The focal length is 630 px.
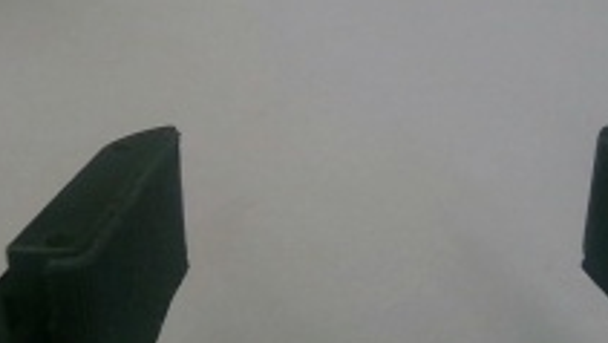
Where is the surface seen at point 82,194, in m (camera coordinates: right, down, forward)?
(-0.028, 0.003, 0.080)

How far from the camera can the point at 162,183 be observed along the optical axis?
0.297ft

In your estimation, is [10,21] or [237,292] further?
[10,21]

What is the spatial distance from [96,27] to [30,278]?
0.695 ft

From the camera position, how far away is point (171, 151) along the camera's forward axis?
0.311ft

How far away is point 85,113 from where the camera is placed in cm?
22.4

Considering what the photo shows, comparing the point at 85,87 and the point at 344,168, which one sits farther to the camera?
the point at 85,87

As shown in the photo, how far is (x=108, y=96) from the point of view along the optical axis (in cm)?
23.0

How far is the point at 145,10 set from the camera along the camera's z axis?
0.269 meters

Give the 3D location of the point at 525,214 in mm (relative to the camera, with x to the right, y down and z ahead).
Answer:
(70, 13, 198)

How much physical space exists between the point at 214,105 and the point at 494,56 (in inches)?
4.55

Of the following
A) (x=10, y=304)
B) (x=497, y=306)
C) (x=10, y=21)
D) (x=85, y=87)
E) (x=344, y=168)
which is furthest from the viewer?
(x=10, y=21)

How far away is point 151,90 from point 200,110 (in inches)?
0.89

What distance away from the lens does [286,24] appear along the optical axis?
0.265 m

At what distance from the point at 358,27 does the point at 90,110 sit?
115 mm

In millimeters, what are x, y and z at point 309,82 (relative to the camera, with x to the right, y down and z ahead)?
(2, -34, 239)

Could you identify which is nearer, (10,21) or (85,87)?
(85,87)

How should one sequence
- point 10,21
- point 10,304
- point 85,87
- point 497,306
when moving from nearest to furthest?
point 10,304
point 497,306
point 85,87
point 10,21

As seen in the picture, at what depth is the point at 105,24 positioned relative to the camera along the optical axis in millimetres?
261

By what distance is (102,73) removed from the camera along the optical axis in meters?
0.240

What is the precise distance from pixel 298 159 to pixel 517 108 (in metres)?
0.087

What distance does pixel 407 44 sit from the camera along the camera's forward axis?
0.258 m

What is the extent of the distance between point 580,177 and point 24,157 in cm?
18.5
